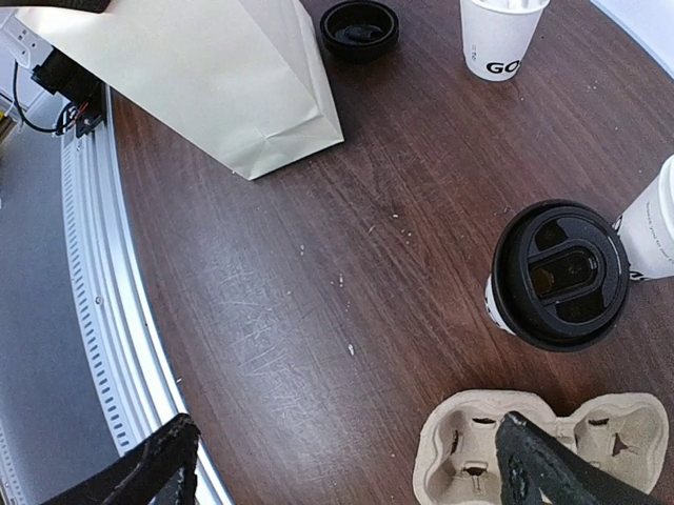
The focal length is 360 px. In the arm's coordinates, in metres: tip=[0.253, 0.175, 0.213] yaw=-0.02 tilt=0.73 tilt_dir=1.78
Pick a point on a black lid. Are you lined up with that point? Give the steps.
Black lid: at (361, 28)
Going straight down, the gripper lands at: (395, 382)
Gap right in the picture ≈ -0.011 m
Gap up in the picture ≈ 0.381 m
Picture right, in the arm's axes = (cos(yaw), sin(yaw)) = (cos(-0.02), sin(-0.02)) = (1.000, -0.020)
Picture up, in the arm's axes = (-sin(yaw), cos(yaw)) = (0.020, 1.000)
Move = gap right · picture right + gap up · picture up = -0.011 · (1.000, -0.020) + 0.381 · (0.020, 1.000) = (-0.003, 0.381) m
New position = tip + move = (0.253, 0.175) + (-0.003, 0.381) = (0.250, 0.556) m
Distance to move = √((-0.003)² + 0.381²) = 0.381 m
Lined up (within 0.02 m)? 0.381 ≥ 0.02, so no
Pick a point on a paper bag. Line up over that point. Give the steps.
Paper bag: at (228, 71)
Going straight down, the gripper lands at: (395, 382)
Gap right in the picture ≈ -0.094 m
Gap up in the picture ≈ 0.213 m
Picture right, in the arm's axes = (cos(yaw), sin(yaw)) = (cos(-0.02), sin(-0.02)) = (1.000, -0.020)
Picture up, in the arm's axes = (-sin(yaw), cos(yaw)) = (0.020, 1.000)
Move = gap right · picture right + gap up · picture up = -0.094 · (1.000, -0.020) + 0.213 · (0.020, 1.000) = (-0.090, 0.215) m
New position = tip + move = (0.253, 0.175) + (-0.090, 0.215) = (0.163, 0.390) m
Distance to move = √((-0.090)² + 0.215²) = 0.233 m
Lined up before the move (within 0.02 m)? 0.233 ≥ 0.02, so no
